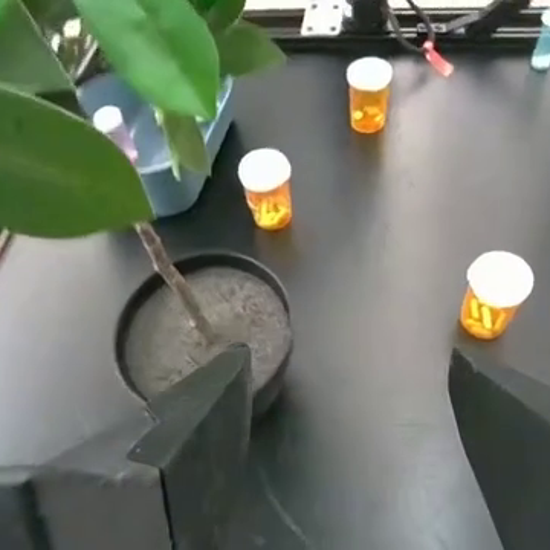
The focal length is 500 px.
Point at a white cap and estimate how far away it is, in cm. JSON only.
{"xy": [498, 272], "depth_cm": 37.2}
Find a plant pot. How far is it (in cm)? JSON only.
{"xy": [162, 350], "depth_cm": 33.5}
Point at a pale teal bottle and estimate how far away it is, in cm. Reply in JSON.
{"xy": [543, 46], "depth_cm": 57.4}
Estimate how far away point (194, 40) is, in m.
0.121
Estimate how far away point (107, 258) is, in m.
0.484
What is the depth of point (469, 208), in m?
0.486
